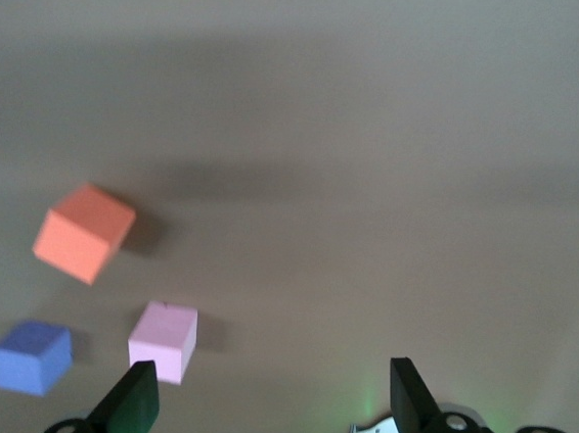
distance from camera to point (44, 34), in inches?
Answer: 13 in
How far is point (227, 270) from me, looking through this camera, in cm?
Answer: 45 cm
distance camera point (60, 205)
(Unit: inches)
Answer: 15 in
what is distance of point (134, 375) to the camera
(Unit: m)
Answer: 0.14 m
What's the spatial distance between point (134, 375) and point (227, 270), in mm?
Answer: 316 mm
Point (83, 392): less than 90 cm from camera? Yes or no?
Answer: yes
